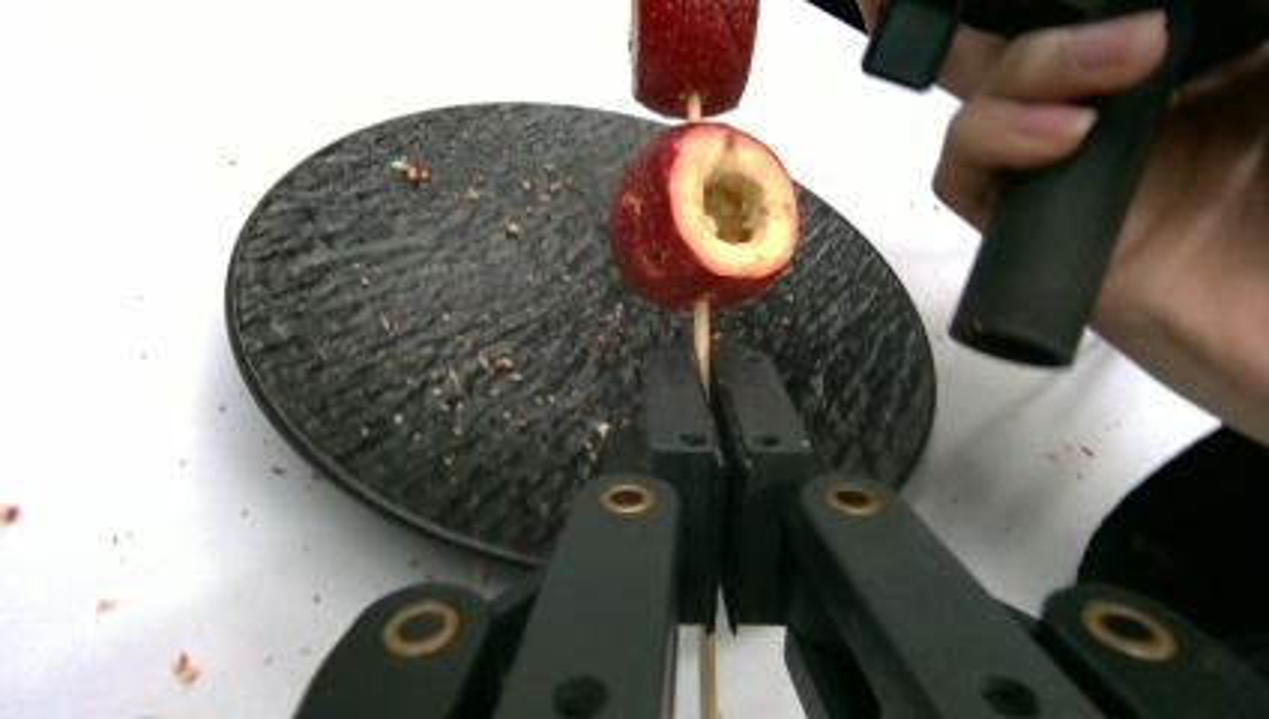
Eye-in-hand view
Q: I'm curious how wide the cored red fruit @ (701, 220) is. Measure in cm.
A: 2.7 cm
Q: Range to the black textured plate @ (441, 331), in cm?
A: 18.3 cm
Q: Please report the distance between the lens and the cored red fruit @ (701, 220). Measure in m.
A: 0.089 m
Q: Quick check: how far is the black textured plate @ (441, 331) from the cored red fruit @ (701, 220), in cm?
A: 11.4 cm
